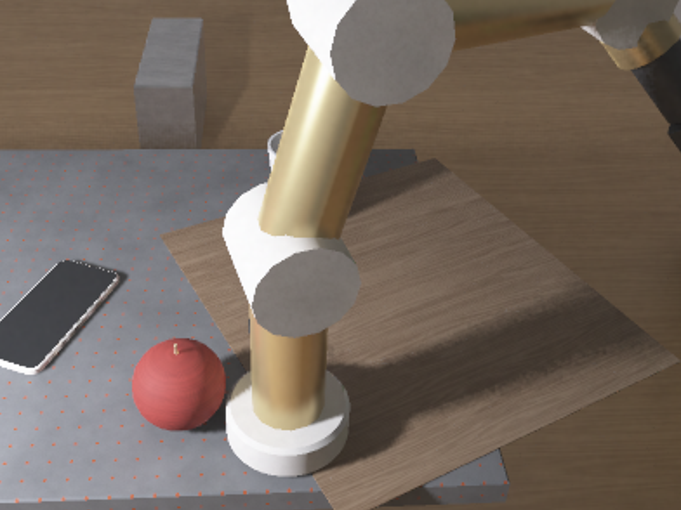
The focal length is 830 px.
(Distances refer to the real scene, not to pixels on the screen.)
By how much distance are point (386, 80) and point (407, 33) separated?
3.2 centimetres

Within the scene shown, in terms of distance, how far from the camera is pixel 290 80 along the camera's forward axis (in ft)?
9.447

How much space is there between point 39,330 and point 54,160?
13.17 inches

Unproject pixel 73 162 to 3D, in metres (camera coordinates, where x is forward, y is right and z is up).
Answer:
(1.081, -0.348, 0.122)

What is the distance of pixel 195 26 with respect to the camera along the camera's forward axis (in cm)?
253.8

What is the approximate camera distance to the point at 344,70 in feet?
1.628

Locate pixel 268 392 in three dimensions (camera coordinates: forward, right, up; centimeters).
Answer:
(68.3, -5.9, -11.2)

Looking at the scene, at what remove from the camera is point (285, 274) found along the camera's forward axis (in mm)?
580

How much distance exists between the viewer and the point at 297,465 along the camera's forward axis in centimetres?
70.0

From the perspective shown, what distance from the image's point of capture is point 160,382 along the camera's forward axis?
0.700 meters

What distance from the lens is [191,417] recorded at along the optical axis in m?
0.710

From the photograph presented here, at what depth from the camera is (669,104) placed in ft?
2.449

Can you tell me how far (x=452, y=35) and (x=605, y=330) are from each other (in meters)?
0.468

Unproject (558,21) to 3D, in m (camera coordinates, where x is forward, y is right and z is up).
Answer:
(0.635, 0.168, 0.181)

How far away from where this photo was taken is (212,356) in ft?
2.399
